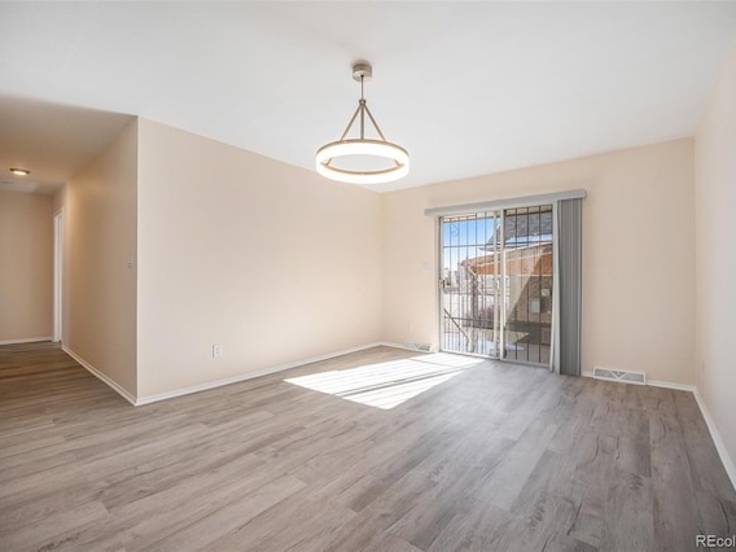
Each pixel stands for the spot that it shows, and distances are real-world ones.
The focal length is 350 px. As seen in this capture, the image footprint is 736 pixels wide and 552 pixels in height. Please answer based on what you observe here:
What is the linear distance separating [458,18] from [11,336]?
8225 millimetres

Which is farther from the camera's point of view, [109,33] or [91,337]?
[91,337]

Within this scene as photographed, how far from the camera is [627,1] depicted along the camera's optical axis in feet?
6.33

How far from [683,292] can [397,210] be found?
3.87 m

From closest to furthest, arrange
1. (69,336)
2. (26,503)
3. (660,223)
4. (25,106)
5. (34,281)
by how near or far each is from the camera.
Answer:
(26,503) < (25,106) < (660,223) < (69,336) < (34,281)

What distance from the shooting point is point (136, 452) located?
2399 mm

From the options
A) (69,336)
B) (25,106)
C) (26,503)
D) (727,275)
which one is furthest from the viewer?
(69,336)

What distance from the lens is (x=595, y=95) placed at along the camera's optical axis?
2.91 metres

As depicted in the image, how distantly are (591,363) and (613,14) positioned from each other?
365 cm

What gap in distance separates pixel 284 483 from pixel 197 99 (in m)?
2.99

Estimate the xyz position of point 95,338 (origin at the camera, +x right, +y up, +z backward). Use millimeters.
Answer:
(-3289, -759, -4243)

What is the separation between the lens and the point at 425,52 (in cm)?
236

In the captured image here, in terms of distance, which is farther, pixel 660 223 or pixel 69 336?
pixel 69 336

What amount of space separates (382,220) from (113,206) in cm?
389

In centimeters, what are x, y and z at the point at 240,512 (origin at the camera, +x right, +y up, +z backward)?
(-65, -120, -180)

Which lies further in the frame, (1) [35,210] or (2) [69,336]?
(1) [35,210]

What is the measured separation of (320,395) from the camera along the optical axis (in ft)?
11.6

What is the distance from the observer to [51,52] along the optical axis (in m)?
2.35

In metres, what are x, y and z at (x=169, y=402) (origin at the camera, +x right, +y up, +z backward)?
(-1.88, -1.20, -3.34)

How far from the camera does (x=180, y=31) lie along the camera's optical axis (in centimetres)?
215

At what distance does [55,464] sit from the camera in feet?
7.39

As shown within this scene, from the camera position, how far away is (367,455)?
2367 millimetres

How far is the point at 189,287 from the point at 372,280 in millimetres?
3088
